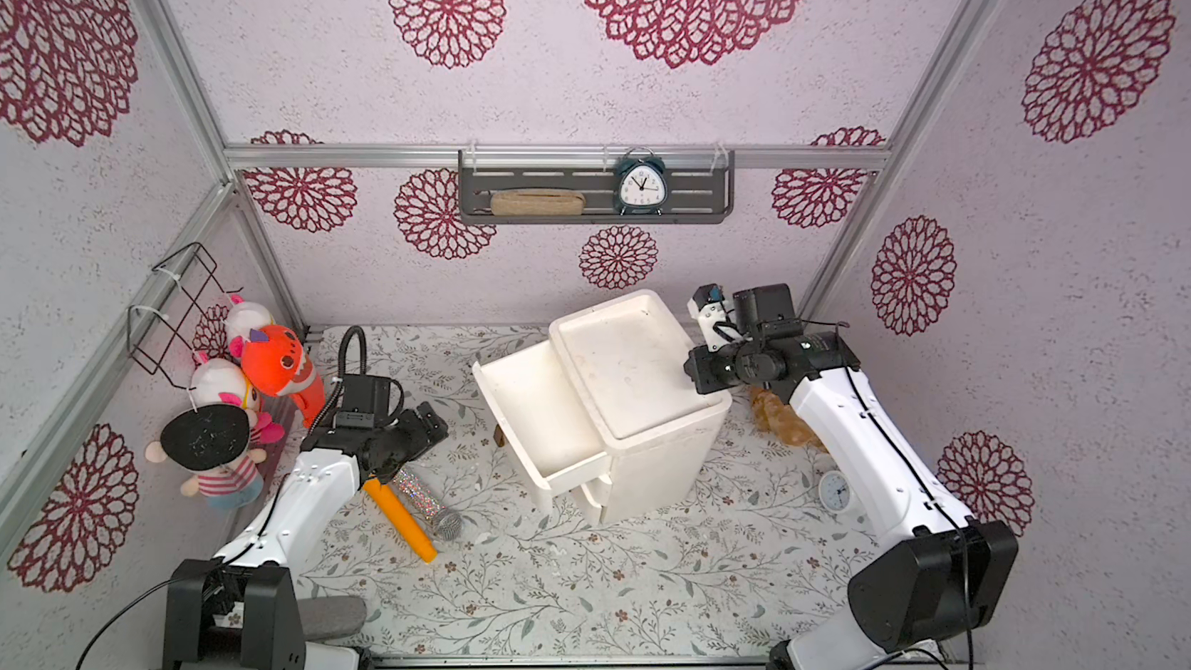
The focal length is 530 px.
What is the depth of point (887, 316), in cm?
100.7
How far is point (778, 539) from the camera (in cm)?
91.6
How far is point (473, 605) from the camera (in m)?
0.845
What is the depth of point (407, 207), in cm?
104.7
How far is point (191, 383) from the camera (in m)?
0.874
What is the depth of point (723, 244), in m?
1.123
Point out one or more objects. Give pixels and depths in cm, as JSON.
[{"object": "black wire basket", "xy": [165, 336], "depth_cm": 77.4}, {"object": "black haired plush doll", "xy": [211, 440], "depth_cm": 77.8}, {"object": "green alarm clock", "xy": [642, 184], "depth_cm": 91.5}, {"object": "pink white plush doll", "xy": [224, 382], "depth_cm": 87.4}]
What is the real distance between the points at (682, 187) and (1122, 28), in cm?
53.1
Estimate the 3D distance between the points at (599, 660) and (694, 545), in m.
0.250
